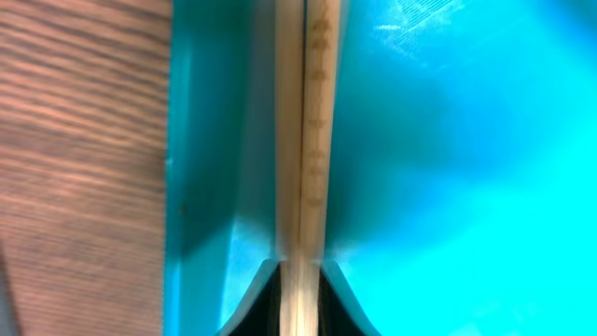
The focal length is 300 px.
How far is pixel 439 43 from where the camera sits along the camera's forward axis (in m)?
0.077

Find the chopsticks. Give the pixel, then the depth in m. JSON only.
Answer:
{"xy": [303, 140], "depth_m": 0.087}

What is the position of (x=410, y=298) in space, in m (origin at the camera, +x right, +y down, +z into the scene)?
(0.040, 0.046, 0.108)

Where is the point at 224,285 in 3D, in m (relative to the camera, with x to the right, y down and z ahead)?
(-0.027, 0.041, 0.108)

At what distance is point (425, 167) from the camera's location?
9.0 centimetres

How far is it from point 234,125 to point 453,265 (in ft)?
0.280

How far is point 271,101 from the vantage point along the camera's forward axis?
0.084m

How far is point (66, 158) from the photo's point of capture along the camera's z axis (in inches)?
3.78

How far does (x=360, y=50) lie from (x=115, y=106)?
0.238 ft

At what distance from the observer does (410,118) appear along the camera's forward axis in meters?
0.084

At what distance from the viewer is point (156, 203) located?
102 mm

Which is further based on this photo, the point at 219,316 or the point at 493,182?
the point at 219,316

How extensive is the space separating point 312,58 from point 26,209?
10.9cm

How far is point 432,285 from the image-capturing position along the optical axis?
10.5 centimetres

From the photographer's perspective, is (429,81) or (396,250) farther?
(396,250)

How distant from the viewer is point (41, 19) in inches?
3.19

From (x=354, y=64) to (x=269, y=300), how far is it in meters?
0.062
